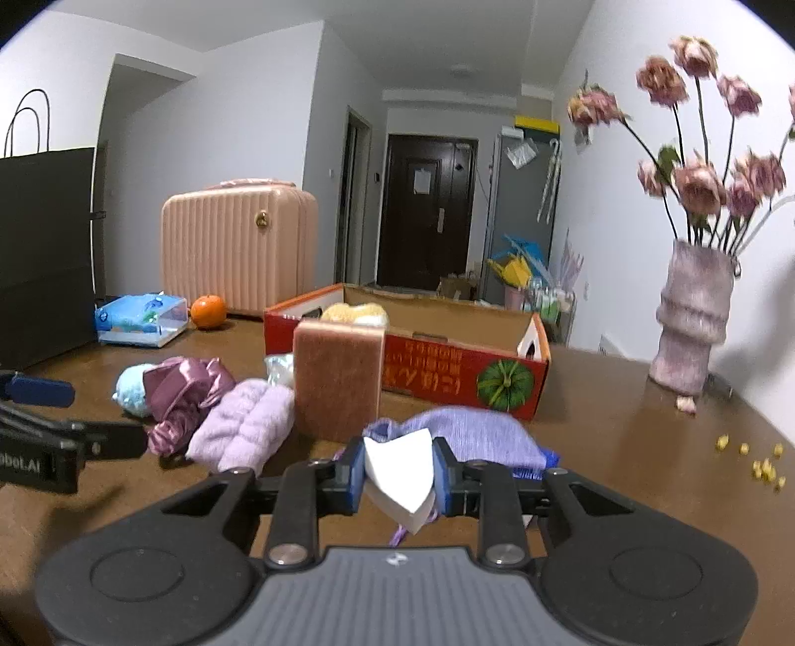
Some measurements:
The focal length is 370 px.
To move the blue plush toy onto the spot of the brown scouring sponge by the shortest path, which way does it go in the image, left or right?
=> right
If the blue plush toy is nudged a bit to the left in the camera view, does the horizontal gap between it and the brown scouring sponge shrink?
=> no
